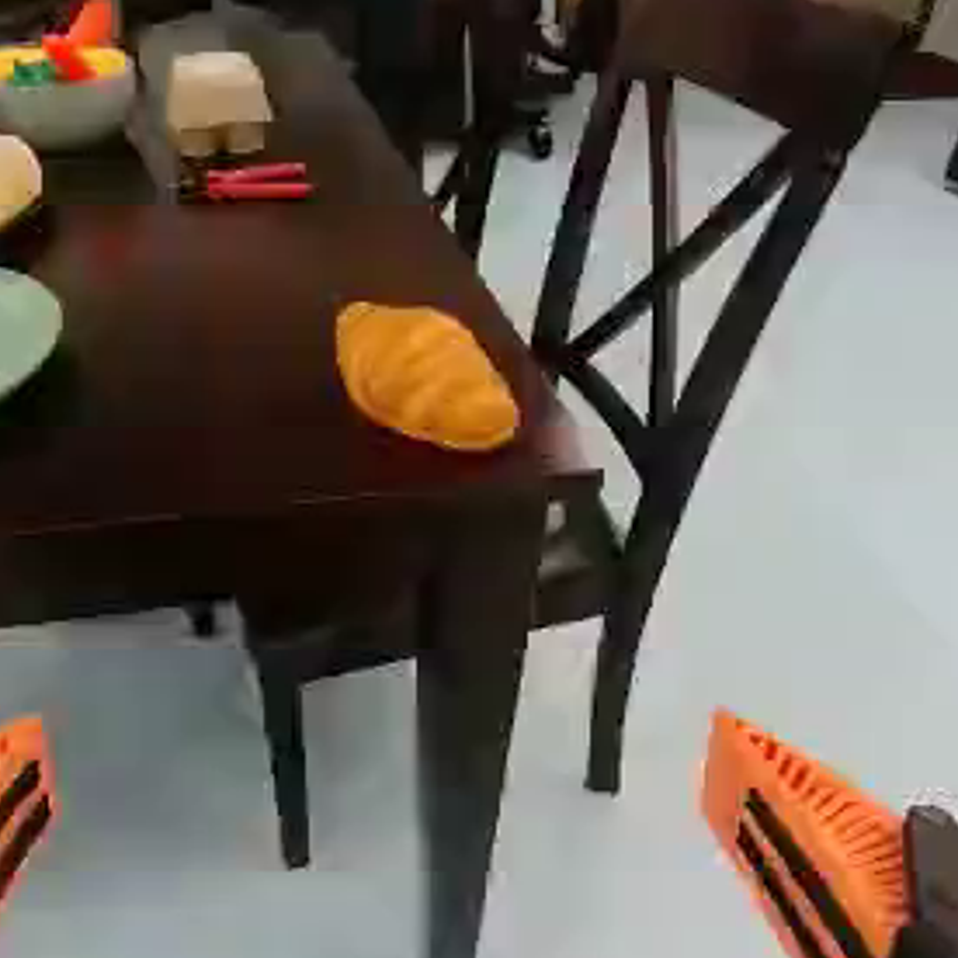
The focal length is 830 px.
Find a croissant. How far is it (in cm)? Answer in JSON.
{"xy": [421, 373], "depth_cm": 41.1}
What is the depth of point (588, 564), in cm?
83.6
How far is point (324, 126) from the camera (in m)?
0.86
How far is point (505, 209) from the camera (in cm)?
273.1
